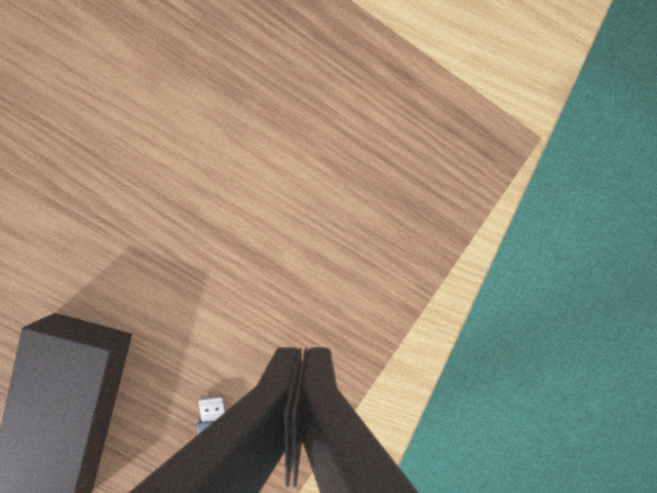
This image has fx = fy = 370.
Need the closer of the spot at [150, 444] and the block at pixel [60, 405] to the camera.
The block at pixel [60, 405] is the nearer one.
Find the distance between the spot at [46, 420] and the camera.
Looks like 17.1 centimetres.
the depth at the spot at [60, 401]?
I'd say 17.0 centimetres.
need distance the spot at [32, 193] to the block at pixel [60, 405]
Estimated: 10.0 centimetres.
Length of the straight line joining the spot at [46, 420] and the spot at [150, 444]?
Somewhere around 5.1 centimetres.
How much more distant than the spot at [402, 353] is the spot at [652, 395]?
88.6 centimetres, approximately.
